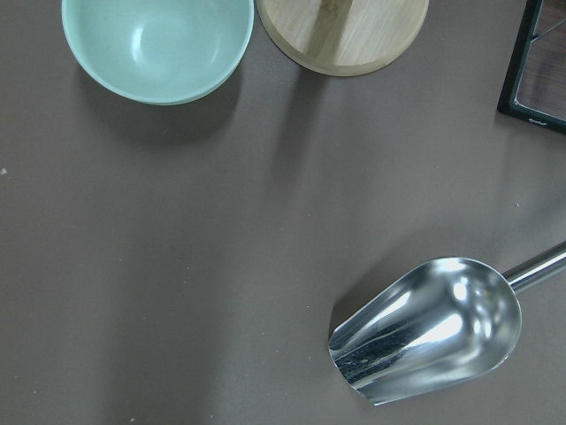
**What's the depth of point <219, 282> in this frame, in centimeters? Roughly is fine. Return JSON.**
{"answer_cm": 34}

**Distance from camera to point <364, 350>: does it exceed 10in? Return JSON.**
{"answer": true}

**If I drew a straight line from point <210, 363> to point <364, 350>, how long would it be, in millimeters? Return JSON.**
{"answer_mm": 129}

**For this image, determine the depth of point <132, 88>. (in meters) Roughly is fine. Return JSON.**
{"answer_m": 0.31}

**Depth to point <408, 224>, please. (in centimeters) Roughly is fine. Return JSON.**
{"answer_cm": 35}

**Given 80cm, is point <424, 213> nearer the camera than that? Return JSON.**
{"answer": true}

